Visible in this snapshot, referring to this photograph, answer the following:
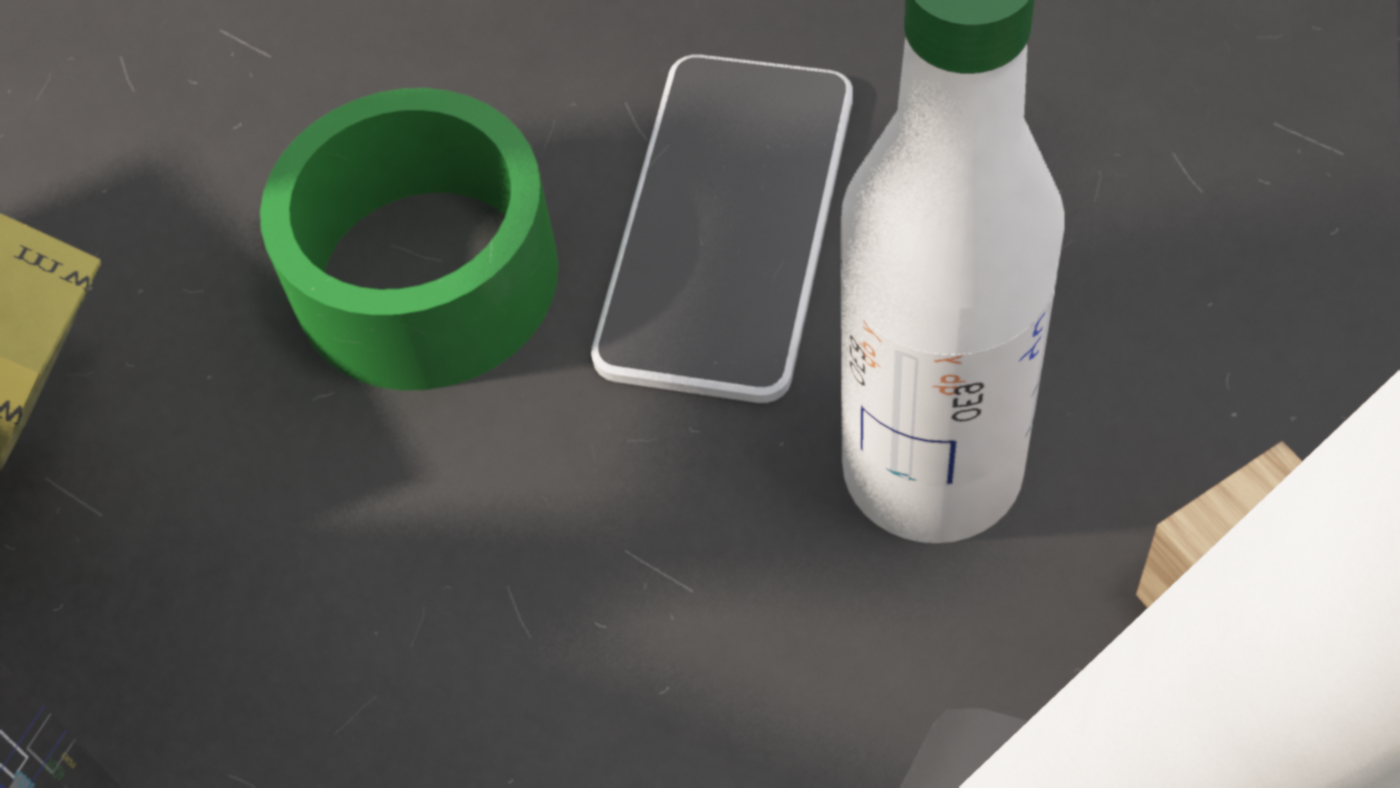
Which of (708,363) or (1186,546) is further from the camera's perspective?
(708,363)

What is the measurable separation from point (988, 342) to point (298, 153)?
0.879ft

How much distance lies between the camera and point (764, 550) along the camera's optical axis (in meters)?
0.624

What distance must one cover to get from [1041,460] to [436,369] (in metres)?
0.207

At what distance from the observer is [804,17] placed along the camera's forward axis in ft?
2.432

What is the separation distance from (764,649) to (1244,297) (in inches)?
8.30

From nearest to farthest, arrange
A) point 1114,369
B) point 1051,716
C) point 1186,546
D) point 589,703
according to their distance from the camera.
point 1051,716, point 1186,546, point 589,703, point 1114,369

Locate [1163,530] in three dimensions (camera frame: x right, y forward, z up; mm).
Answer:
(137, 565, -40)

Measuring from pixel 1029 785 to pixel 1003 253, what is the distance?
176 millimetres

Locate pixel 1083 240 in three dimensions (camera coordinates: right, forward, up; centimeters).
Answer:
(13.6, 67.9, 5.4)

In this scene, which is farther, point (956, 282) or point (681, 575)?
point (681, 575)

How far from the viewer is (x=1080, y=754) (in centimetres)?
32.9

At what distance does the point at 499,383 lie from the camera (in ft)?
2.179

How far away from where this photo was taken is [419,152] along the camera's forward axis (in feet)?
2.258

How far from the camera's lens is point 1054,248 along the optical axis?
50.9 centimetres

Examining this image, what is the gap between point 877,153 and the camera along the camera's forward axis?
0.499 meters

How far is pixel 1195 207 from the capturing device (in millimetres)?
683
